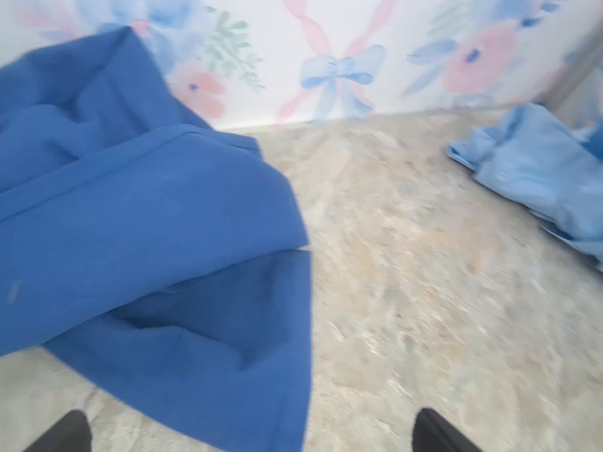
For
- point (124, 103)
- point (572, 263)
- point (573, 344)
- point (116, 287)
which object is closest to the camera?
point (116, 287)

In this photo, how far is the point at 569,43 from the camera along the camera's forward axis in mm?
712

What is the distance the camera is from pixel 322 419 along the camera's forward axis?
0.326 metres

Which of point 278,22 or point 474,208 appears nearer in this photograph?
point 278,22

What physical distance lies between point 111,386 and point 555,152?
0.623 metres

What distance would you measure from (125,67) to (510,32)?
2.073ft

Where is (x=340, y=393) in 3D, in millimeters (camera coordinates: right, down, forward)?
(37, 160, 344)

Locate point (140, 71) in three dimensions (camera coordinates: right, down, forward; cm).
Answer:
(-19.0, -17.0, 37.2)

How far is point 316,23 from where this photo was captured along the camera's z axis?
487mm

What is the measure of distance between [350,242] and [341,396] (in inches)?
7.16

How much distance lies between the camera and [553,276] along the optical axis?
50.5cm

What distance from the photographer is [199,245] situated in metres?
0.309

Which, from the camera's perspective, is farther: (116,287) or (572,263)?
(572,263)

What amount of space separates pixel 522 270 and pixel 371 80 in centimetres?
35.3

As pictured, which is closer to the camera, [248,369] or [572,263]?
[248,369]

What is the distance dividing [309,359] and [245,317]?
7.8 centimetres

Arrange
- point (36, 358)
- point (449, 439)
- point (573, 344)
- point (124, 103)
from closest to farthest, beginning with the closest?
point (449, 439) < point (36, 358) < point (124, 103) < point (573, 344)

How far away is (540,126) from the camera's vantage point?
0.554 meters

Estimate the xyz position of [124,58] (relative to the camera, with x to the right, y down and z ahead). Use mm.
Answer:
(-210, -184, 370)

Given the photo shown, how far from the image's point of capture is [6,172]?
0.268 m

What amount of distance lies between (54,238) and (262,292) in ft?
0.704

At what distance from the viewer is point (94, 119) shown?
0.333 m

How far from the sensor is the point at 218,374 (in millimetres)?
293
